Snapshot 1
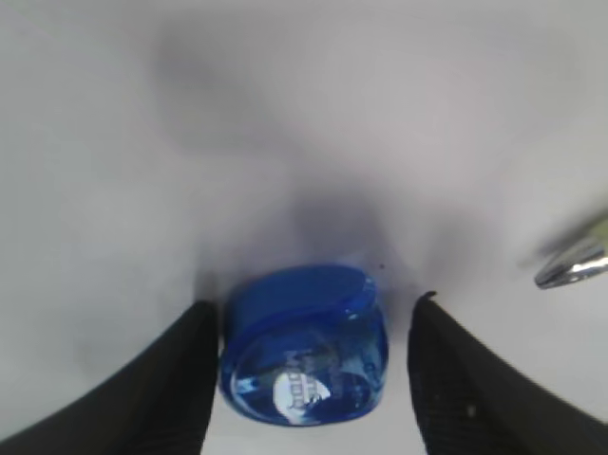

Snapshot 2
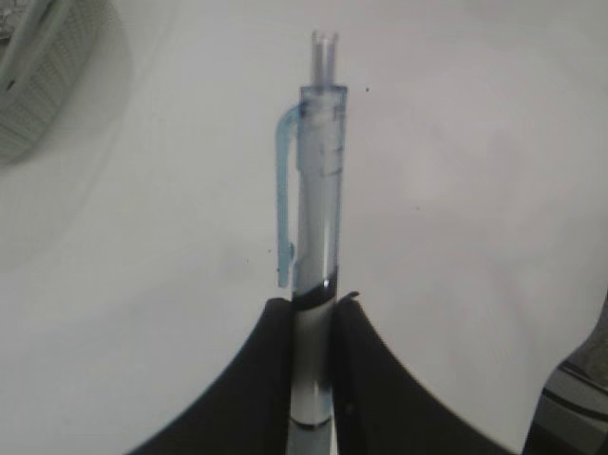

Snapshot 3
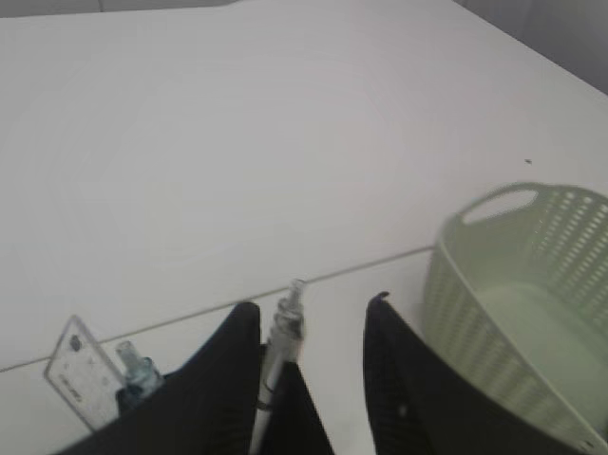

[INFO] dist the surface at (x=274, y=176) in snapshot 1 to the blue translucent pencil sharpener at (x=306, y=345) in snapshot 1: 3.7 centimeters
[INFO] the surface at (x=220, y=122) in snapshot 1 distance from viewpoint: 9.8 centimeters
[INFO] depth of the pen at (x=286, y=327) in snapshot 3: 18.2 centimeters
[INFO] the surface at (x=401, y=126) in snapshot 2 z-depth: 29.6 centimeters
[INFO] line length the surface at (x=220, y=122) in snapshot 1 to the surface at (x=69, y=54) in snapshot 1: 3.1 centimeters
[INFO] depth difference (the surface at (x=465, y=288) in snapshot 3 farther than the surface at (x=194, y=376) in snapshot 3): 17.5 centimeters
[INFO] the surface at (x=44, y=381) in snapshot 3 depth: 28.7 centimeters
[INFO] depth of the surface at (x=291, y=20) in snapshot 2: 28.6 centimeters
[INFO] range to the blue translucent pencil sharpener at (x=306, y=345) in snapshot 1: 10.0 centimeters
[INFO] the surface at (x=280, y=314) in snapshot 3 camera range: 18.2 centimeters
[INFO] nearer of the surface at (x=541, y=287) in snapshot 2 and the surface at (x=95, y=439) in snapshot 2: the surface at (x=95, y=439) in snapshot 2
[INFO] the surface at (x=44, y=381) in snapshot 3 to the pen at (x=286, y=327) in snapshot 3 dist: 19.3 centimeters
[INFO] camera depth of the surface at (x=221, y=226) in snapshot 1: 10.8 centimeters
